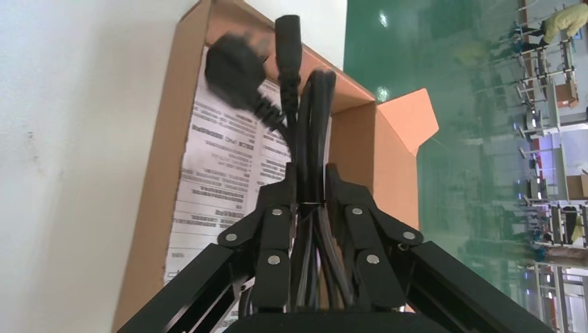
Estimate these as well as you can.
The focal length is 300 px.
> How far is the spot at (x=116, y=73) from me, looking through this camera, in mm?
Around 191 mm.
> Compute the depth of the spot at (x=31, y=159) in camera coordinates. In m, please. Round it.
0.16 m, roughly.
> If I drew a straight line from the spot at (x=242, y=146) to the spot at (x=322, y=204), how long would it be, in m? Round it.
Roughly 0.13 m.
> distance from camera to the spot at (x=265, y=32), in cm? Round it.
Roughly 22 cm from the viewpoint.
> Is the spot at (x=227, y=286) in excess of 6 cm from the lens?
Yes.
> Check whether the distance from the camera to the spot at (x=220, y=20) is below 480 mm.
Yes.
